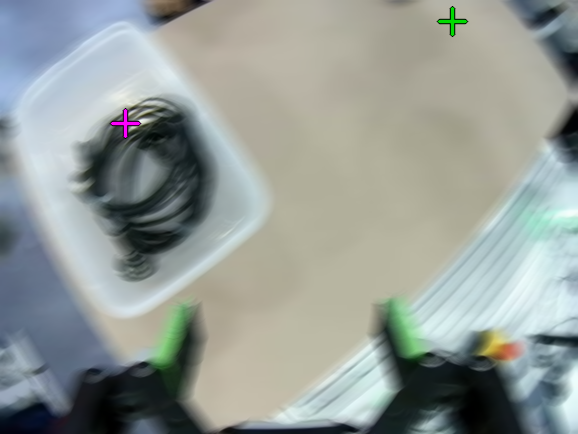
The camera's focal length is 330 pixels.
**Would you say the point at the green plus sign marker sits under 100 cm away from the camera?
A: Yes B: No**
A: Yes

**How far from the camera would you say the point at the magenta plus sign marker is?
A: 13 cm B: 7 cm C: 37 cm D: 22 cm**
C: 37 cm

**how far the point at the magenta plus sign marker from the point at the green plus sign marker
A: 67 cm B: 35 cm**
A: 67 cm

